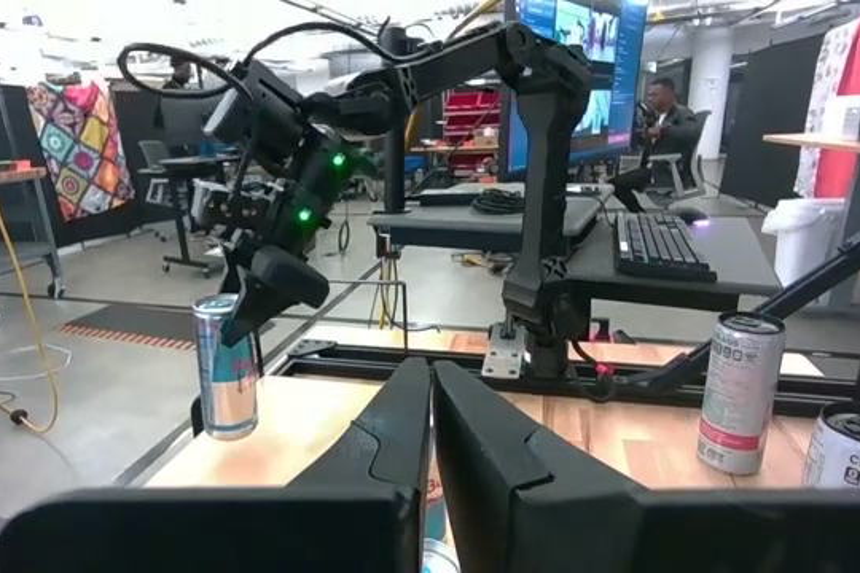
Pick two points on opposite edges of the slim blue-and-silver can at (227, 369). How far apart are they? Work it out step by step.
Physical span ~ 14.4 cm
Endpoints: (221, 294), (234, 438)
Span in the image = sqrt((234 - 221)**2 + (438 - 294)**2) = 145 px
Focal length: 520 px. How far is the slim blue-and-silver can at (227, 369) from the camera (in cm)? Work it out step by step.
Depth = focal length * physical span / span in the image = 520 * 14.4 / 145 = 51.6 cm
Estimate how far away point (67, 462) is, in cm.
198.6
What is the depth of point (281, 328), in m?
3.283
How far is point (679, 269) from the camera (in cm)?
87.7
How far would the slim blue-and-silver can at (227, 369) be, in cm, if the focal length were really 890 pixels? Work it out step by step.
Depth = focal length * physical span / span in the image = 890 * 14.4 / 145 = 88.4 cm
